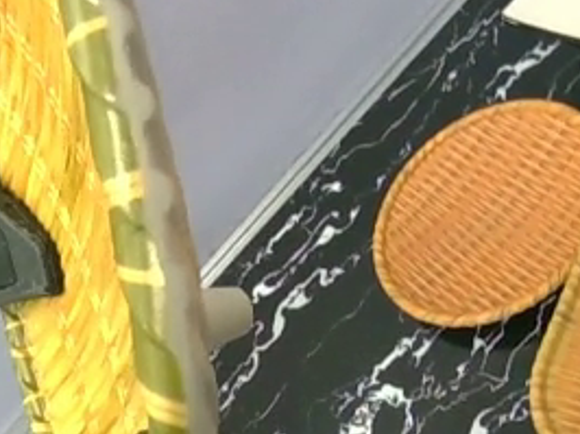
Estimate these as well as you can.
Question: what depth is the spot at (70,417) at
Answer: Close to 8.2 inches.

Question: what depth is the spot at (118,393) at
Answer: Close to 7.1 inches.

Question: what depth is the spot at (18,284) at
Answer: Close to 8.2 inches.

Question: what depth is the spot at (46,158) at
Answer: Close to 7.5 inches.

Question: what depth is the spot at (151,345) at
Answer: Close to 3.6 inches.

